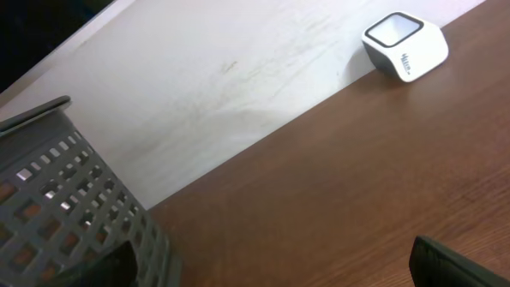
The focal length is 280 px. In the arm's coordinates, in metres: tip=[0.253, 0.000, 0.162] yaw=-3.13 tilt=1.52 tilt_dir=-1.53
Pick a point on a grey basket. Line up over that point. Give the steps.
Grey basket: pixel (73, 213)
Going straight down, the gripper lands: below the picture
Error right in the picture ≈ -0.230 m
Error up in the picture ≈ 0.144 m
Picture right, in the arm's axes = (cos(yaw), sin(yaw)) = (cos(-3.13), sin(-3.13)) = (-1.000, -0.012)
Picture up, in the arm's axes = (-sin(yaw), cos(yaw)) = (0.012, -1.000)
Move = error right × picture right + error up × picture up = -0.230 × (-1.000, -0.012) + 0.144 × (0.012, -1.000) = (0.232, -0.141) m
Target = tip + move = (0.253, 0.000) + (0.232, -0.141) = (0.485, -0.141) m
Length of the move = √(0.232² + (-0.141)²) = 0.271 m
Lined up already (within 0.02 m)? 0.271 ≥ 0.02, so no
